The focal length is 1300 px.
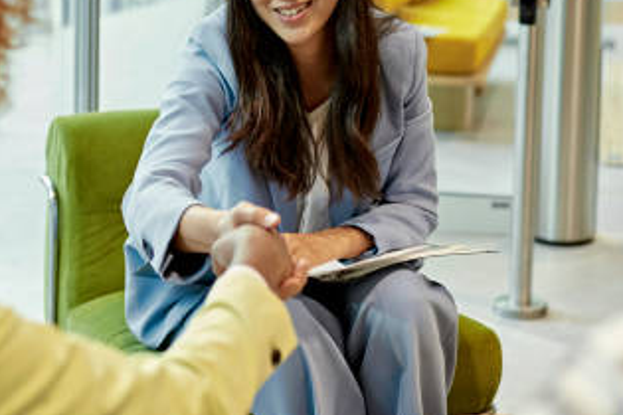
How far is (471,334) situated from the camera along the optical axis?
2575 millimetres

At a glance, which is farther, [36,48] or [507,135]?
[507,135]

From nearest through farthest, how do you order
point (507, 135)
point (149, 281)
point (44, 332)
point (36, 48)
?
1. point (44, 332)
2. point (149, 281)
3. point (36, 48)
4. point (507, 135)

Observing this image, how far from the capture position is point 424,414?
2.37m

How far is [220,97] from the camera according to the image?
258 centimetres

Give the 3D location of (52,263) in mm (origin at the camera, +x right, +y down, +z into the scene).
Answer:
(-562, 122, 2831)

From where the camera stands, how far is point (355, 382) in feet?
7.67

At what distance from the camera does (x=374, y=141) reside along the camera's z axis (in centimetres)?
258

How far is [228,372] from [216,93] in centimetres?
143

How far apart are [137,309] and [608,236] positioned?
3.17m

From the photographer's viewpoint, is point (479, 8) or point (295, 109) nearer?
point (295, 109)

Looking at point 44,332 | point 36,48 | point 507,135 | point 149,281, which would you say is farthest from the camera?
point 507,135

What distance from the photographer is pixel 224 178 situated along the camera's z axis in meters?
2.61

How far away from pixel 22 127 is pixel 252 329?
2.67 meters

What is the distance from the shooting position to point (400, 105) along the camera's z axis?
8.54 feet

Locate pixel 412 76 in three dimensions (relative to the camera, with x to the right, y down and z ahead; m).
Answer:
(0.20, -0.27, 2.62)

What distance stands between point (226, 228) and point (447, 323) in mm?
559

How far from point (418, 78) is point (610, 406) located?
205cm

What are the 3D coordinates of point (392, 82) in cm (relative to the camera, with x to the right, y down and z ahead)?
(16, -25, 260)

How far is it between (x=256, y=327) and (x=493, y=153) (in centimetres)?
395

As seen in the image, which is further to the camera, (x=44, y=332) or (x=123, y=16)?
(x=123, y=16)

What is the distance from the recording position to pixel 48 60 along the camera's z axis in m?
3.95

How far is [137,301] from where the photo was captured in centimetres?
253
